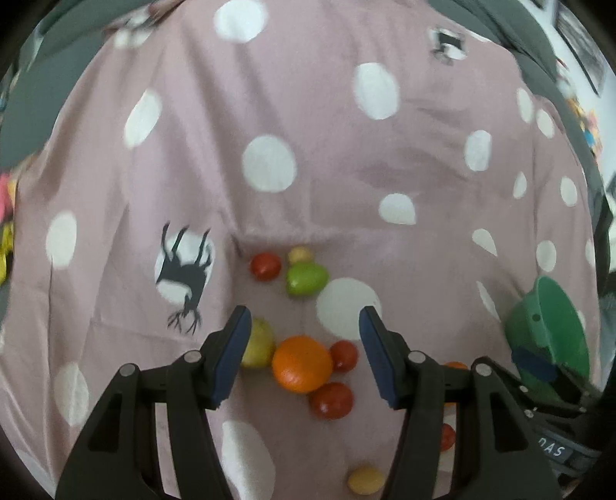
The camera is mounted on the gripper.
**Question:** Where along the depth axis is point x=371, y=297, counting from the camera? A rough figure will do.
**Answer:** 240 millimetres

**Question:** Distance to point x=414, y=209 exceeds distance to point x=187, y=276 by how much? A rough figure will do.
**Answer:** 132 millimetres

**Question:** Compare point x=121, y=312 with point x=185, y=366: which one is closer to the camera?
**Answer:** point x=185, y=366

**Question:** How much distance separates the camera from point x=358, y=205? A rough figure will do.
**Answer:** 302 millimetres

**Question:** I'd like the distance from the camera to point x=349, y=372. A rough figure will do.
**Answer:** 182 millimetres

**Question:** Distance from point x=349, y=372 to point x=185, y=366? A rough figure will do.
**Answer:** 153 millimetres

